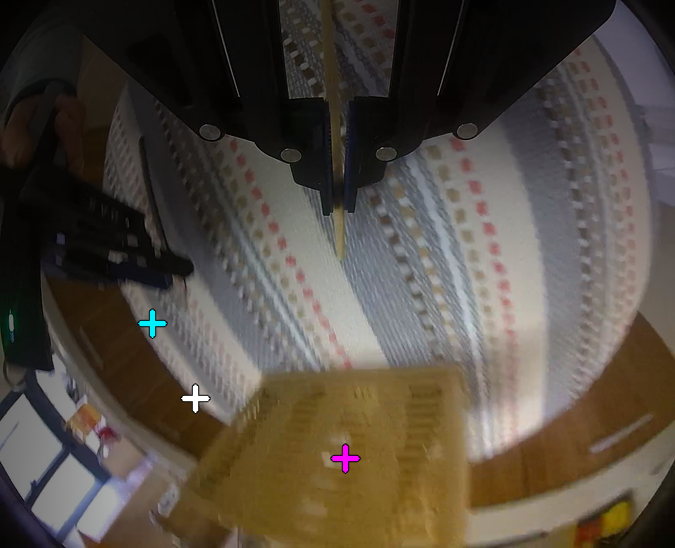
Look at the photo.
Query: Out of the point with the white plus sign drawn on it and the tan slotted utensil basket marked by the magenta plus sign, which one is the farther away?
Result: the point with the white plus sign drawn on it
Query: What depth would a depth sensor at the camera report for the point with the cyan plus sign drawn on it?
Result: around 267 mm
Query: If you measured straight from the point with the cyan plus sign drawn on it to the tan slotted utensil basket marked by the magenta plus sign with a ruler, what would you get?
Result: around 287 mm
